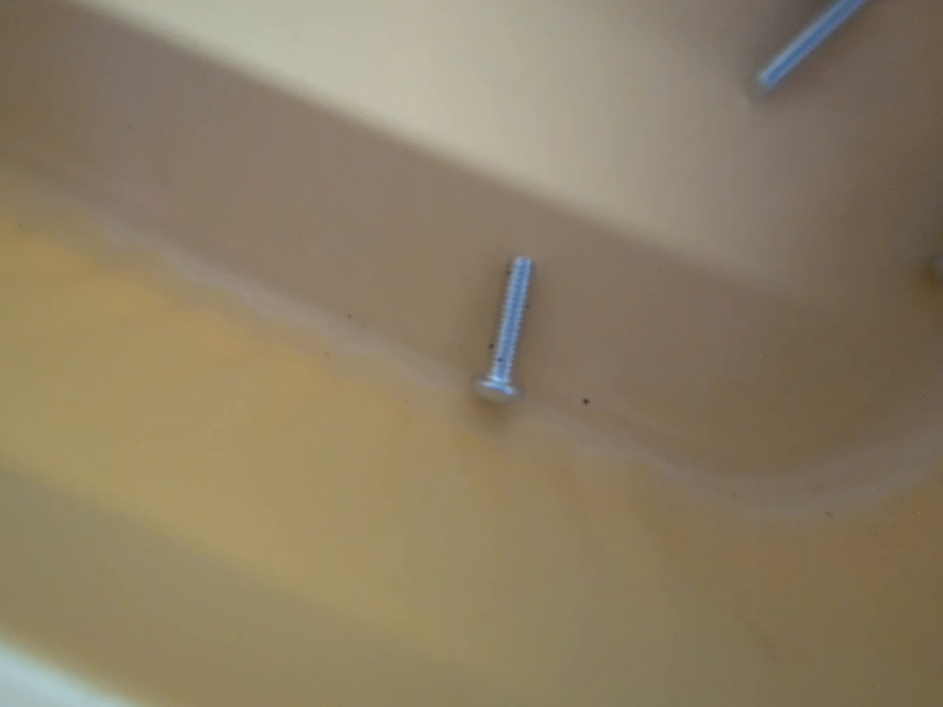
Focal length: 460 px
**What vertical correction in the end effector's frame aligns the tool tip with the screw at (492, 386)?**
4.7 centimetres up.

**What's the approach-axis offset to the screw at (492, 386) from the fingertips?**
0.9 centimetres.

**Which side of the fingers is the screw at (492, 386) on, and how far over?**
1.3 centimetres to the right.

